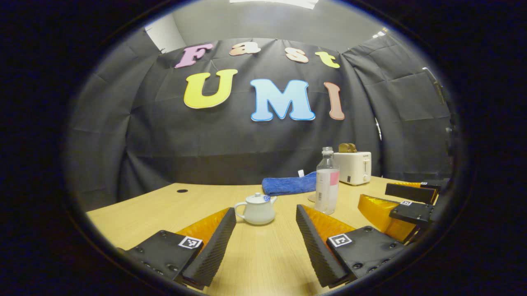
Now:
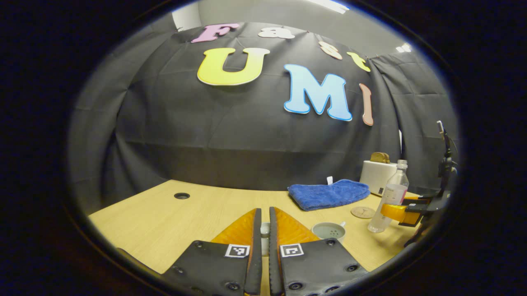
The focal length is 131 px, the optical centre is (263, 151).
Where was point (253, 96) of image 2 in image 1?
[227, 112]
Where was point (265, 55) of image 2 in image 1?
[234, 75]
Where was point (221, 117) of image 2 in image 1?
[205, 132]
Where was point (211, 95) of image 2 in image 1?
[196, 115]
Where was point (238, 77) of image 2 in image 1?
[214, 100]
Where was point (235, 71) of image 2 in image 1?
[211, 94]
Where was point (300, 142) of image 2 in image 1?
[268, 143]
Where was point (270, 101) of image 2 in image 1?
[241, 114]
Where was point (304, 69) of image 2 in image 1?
[268, 81]
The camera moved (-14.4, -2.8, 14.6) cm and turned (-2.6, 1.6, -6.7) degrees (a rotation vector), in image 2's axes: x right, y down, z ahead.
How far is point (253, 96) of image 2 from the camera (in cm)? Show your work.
In image 1: (227, 112)
Lens distortion: too large to triangulate
Estimated depth ≈ 52.5 cm
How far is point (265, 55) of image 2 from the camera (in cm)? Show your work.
In image 1: (234, 75)
Lens distortion: too large to triangulate
Estimated depth ≈ 52.8 cm
